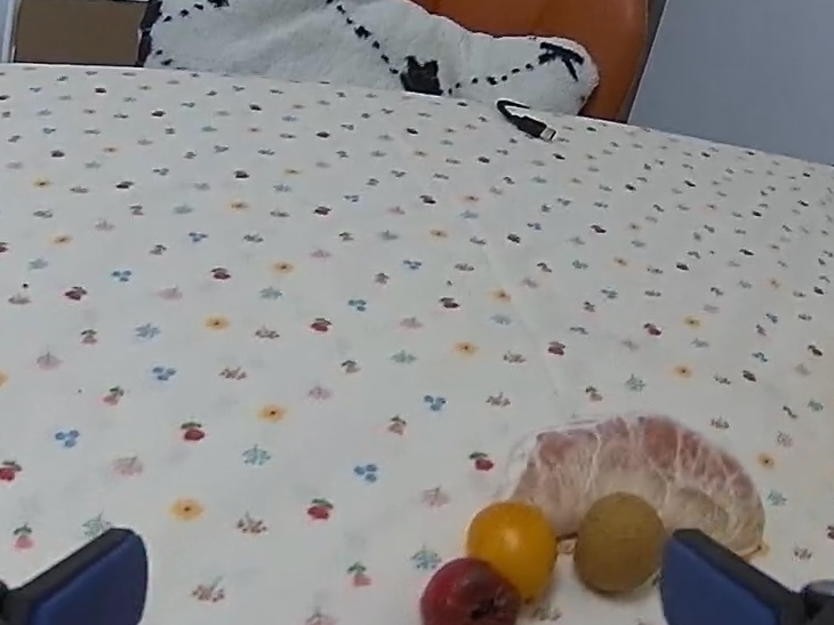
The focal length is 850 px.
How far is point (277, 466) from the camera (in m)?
0.247
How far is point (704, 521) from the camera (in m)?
0.248
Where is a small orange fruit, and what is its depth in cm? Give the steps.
Position in the image: (513, 544)
Opposite edges: (479, 512), (552, 574)
Span in the image = sqrt((552 - 479)^2 + (574 - 512)^2) = 96 px
Real span: about 2.6 cm
Depth = focal length * real span / span in the image = 850 * 2.6 / 96 = 23.0 cm
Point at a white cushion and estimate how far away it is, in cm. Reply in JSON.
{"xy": [350, 31], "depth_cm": 83.4}
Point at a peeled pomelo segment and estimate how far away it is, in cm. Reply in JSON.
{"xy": [647, 478], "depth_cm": 25.5}
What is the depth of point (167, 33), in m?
0.822
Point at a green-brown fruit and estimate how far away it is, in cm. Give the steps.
Position in the image: (620, 544)
Opposite edges: (608, 595), (631, 494)
Span in the image = sqrt((631 - 608)^2 + (595 - 494)^2) = 104 px
Real span: about 2.9 cm
Depth = focal length * real span / span in the image = 850 * 2.9 / 104 = 23.7 cm
